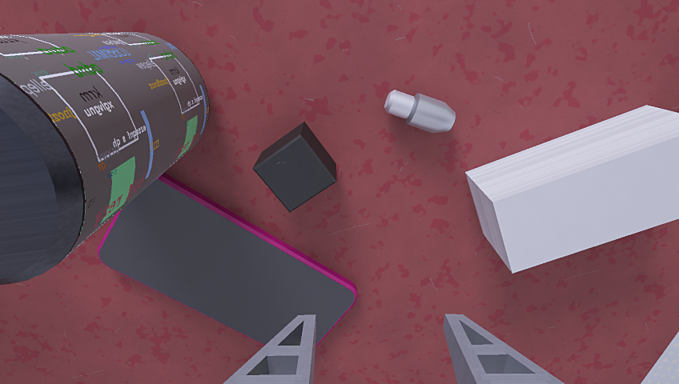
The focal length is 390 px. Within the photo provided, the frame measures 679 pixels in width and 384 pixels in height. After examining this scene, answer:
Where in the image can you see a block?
[296,167]

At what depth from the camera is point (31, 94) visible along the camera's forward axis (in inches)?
3.65

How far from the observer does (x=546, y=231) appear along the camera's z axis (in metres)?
0.20

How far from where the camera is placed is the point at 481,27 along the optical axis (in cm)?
19.7

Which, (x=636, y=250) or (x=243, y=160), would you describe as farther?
(x=636, y=250)

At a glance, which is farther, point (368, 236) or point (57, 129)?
point (368, 236)

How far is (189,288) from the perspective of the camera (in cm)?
24.5

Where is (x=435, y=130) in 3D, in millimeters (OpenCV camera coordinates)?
(50, -32, 202)

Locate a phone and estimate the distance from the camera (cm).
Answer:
[221,263], 23.9 cm

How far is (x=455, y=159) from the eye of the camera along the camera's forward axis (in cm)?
22.4

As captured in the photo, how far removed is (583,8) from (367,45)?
109 mm

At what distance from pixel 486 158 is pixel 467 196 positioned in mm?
25

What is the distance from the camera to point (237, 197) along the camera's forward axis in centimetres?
23.1

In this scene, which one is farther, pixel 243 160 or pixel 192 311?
pixel 192 311

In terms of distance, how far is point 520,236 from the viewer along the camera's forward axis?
0.642 ft

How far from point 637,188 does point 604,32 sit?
0.08 meters

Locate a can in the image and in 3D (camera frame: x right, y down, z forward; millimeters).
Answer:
(86, 135), at (-68, -15, 104)

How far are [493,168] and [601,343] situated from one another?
171mm

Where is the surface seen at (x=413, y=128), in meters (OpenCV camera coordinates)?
(0.041, -0.035, 0.216)

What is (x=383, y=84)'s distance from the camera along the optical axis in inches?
8.14

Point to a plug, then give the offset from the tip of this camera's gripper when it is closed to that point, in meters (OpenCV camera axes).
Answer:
[421, 111], offset (0.031, -0.073, 0.098)
